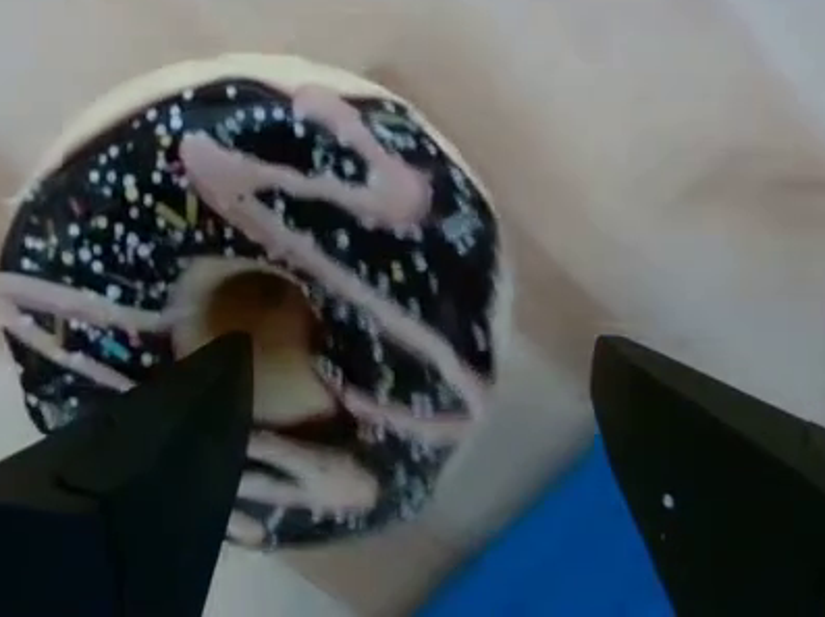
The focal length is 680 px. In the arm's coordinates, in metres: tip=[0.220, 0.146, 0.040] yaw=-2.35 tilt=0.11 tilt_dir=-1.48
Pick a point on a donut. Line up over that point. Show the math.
Donut: at (252, 200)
Where the gripper would land: (427, 362)
Error right in the picture ~ -0.026 m
Error up in the picture ~ 0.028 m
Picture right, in the arm's axes = (cos(yaw), sin(yaw)) = (cos(-2.35), sin(-2.35)) = (-0.703, -0.711)
Picture up, in the arm's axes = (-sin(yaw), cos(yaw)) = (0.711, -0.703)
Move = error right * picture right + error up * picture up = -0.026 * (-0.703, -0.711) + 0.028 * (0.711, -0.703) = (0.038, -0.001) m
Goal = tip + move = (0.220, 0.146) + (0.038, -0.001) = (0.258, 0.145) m
Length of the move = sqrt(0.038**2 + (-0.001)**2) = 0.038 m
Lined up to begin with (within 0.02 m)? 0.038 >= 0.02, so no
